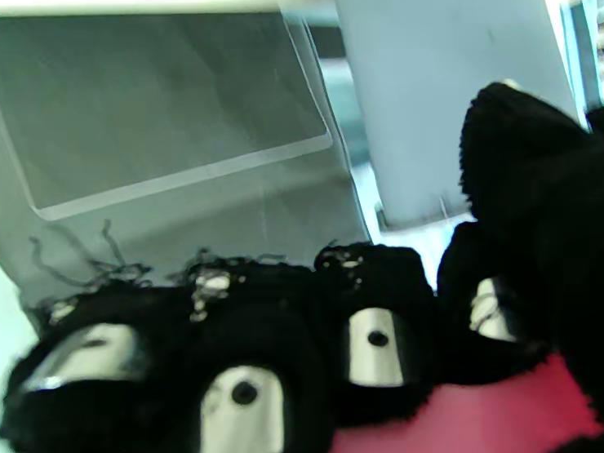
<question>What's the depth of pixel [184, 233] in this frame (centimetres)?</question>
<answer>The camera is 47 cm from pixel [184, 233].</answer>
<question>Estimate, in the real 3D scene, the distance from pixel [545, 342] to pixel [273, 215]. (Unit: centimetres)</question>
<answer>46 cm or so.</answer>
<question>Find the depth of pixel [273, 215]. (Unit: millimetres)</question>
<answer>I'd estimate 523 mm.</answer>
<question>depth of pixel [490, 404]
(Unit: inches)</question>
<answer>Estimated at 3 in.</answer>
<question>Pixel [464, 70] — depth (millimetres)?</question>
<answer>Its depth is about 329 mm.</answer>
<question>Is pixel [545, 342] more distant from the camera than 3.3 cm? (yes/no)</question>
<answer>yes</answer>
